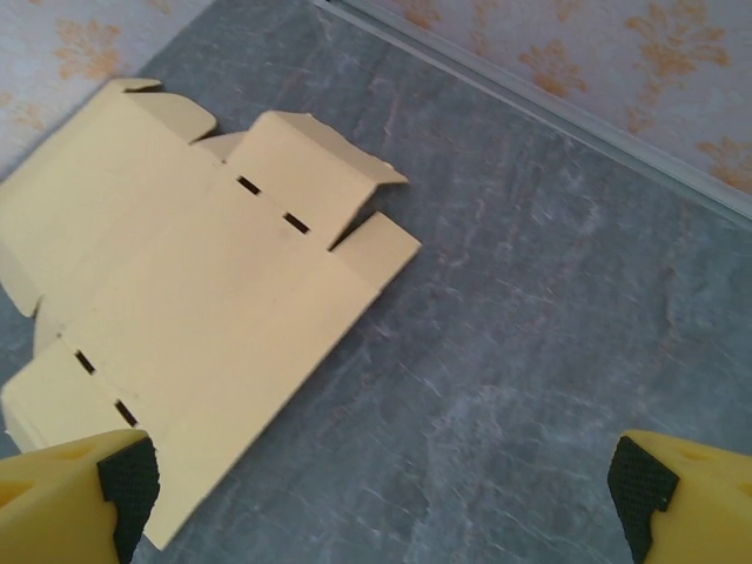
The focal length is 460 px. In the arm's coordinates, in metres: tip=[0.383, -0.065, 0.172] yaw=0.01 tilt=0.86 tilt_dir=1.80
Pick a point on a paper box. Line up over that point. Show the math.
Paper box: at (183, 269)
Spot straight below the gripper: (460, 457)
Offset right in the image ≈ -0.156 m
Offset up in the image ≈ 0.108 m
Image right, in the arm's axes = (cos(yaw), sin(yaw)) = (cos(0.01), sin(0.01)) = (1.000, 0.010)
Image up, in the arm's axes = (-sin(yaw), cos(yaw)) = (-0.010, 1.000)
Move = offset right · image right + offset up · image up = -0.156 · (1.000, 0.010) + 0.108 · (-0.010, 1.000) = (-0.157, 0.106) m
Target = tip + move = (0.383, -0.065) + (-0.157, 0.106) = (0.226, 0.041) m
Distance to move = √((-0.157)² + 0.106²) = 0.189 m
Lined up already (within 0.02 m)? 0.189 ≥ 0.02, so no
